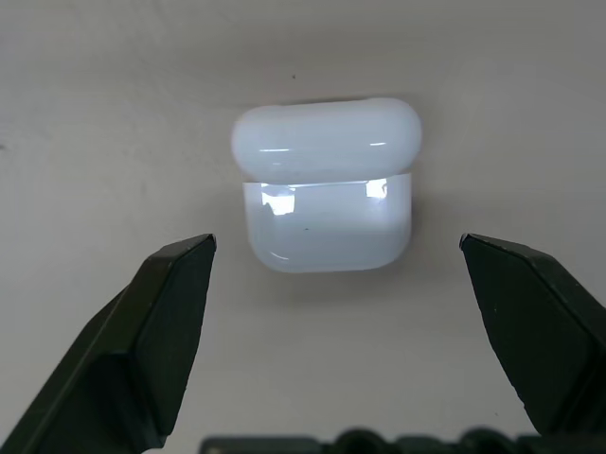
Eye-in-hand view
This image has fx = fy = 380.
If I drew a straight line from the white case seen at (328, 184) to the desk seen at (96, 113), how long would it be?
8.2 cm
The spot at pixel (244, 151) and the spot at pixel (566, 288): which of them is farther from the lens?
The spot at pixel (244, 151)
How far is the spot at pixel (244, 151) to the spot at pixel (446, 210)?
6.8 cm
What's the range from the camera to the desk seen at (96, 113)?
12.2 cm
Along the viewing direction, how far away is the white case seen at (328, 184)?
10.9 cm
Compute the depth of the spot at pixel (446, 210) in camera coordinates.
12.2 cm
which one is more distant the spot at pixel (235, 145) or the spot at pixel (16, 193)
The spot at pixel (16, 193)
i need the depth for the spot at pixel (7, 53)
11.9 cm
